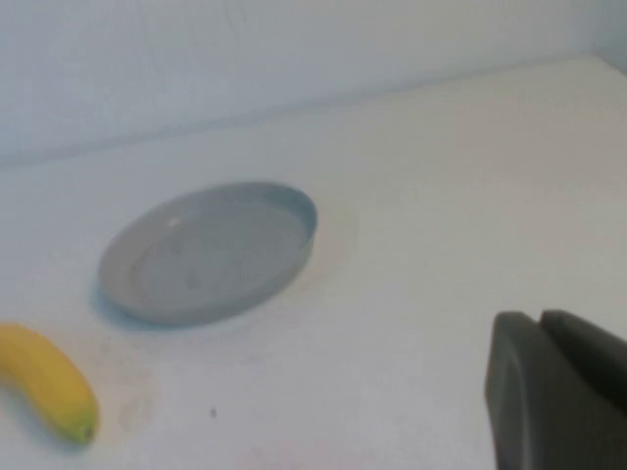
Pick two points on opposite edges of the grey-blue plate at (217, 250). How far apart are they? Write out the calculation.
True span ≈ 17.3 cm
Edge pixels: (101, 287), (316, 222)
Span in pixels = √((316 − 101)² + (287 − 222)²) = 225 px
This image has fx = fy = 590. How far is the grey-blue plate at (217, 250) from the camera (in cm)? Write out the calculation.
Distance = focal length × true span / span in pixels = 590 × 17.3 / 225 = 45.4 cm
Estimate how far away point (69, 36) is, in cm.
65.7
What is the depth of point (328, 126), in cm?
66.4
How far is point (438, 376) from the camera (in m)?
0.34
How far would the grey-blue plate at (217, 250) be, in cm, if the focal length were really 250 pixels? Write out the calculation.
Distance = focal length × true span / span in pixels = 250 × 17.3 / 225 = 19.2 cm
